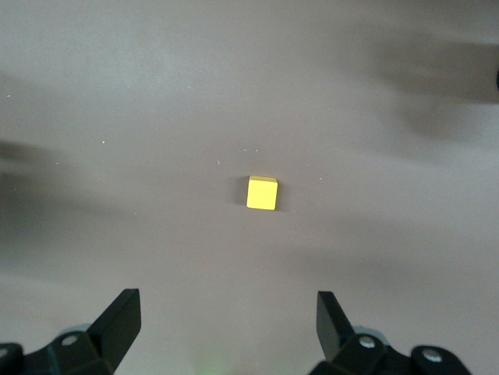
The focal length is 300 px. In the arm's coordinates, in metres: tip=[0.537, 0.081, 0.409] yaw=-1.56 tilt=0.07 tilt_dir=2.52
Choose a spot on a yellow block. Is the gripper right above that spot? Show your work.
Yellow block: pixel (262, 187)
Spot straight below the gripper: (251, 187)
Error right in the picture ≈ 0.019 m
Error up in the picture ≈ -0.002 m
Picture right, in the arm's axes = (cos(yaw), sin(yaw)) = (cos(-1.56), sin(-1.56)) = (0.011, -1.000)
Picture up, in the arm's axes = (-sin(yaw), cos(yaw)) = (1.000, 0.011)
Move = error right × picture right + error up × picture up = 0.019 × (0.011, -1.000) + (-0.002) × (1.000, 0.011) = (-0.002, -0.019) m
Goal = tip + move = (0.537, 0.081) + (-0.002, -0.019) = (0.535, 0.062) m
Distance to move = √((-0.002)² + (-0.019)²) = 0.019 m
Lined up (within 0.02 m)? 0.019 < 0.02, so yes
